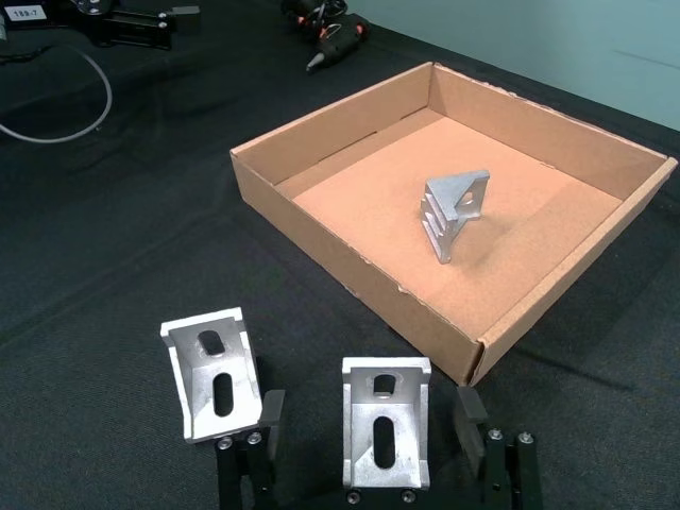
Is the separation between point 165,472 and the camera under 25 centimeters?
yep
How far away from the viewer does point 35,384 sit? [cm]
I'd estimate 20.8 centimeters.
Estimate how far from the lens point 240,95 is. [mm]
Roughly 413 millimeters.
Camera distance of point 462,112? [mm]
It's 359 millimeters away.
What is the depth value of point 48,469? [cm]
I'd say 18.1 centimeters.
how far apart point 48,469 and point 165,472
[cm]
Approximately 5.2 centimeters.
